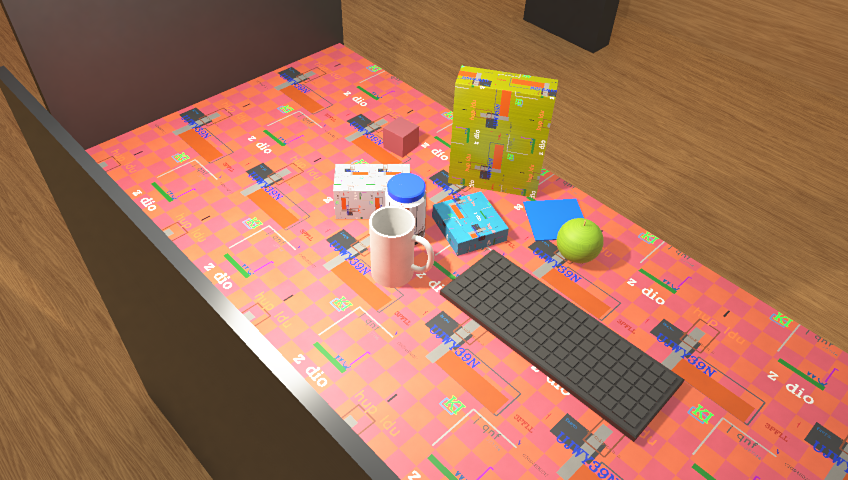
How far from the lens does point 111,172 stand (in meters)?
1.260

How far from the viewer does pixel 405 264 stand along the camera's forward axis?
1.054m

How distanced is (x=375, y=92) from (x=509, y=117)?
435mm

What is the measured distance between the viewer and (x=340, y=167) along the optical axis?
1185 mm

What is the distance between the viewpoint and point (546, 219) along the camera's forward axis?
1.201m

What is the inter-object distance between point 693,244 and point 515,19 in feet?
5.380

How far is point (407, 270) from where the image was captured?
1.068 meters

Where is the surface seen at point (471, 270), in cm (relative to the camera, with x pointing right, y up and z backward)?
(7.7, -4.9, -109.5)

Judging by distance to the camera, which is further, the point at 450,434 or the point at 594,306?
the point at 594,306

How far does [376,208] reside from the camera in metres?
1.174

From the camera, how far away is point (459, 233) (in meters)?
1.129

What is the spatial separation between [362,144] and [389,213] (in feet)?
1.080

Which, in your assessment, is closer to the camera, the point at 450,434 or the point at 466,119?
the point at 450,434

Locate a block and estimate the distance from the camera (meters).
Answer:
[401,136], 1.282 meters

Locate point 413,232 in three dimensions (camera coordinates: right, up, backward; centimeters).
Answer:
(-1.6, 1.1, -102.7)

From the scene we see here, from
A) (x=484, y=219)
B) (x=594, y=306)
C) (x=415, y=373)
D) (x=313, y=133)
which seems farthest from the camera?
(x=313, y=133)

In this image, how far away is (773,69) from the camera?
3.124 meters

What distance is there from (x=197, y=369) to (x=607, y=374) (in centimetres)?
62.9

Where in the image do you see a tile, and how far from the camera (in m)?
[550, 216], 1.207 m
